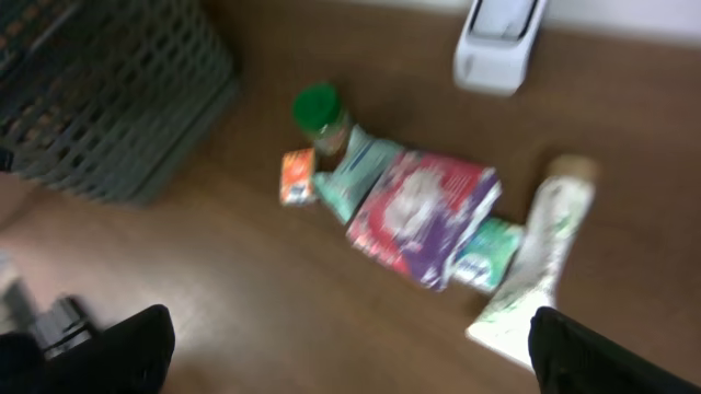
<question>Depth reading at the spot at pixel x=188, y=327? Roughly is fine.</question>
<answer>approximately 50 cm</answer>
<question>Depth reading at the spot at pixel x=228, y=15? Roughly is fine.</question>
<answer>approximately 86 cm</answer>
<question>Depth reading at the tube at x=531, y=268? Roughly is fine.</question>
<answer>approximately 34 cm</answer>
